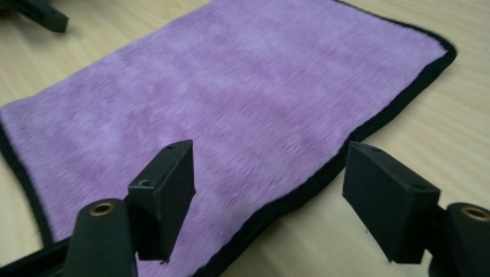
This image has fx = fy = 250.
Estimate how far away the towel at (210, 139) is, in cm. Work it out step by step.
True span ≈ 30.4 cm
Edges: (39, 226), (426, 31)
Apparent span = √((426 − 39)² + (226 − 31)²) = 433 px
Distance = focal length × true span ÷ apparent span = 250 × 30.4 ÷ 433 = 17.6 cm
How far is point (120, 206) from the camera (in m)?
0.065
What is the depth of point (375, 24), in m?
0.212
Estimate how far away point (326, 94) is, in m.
0.175
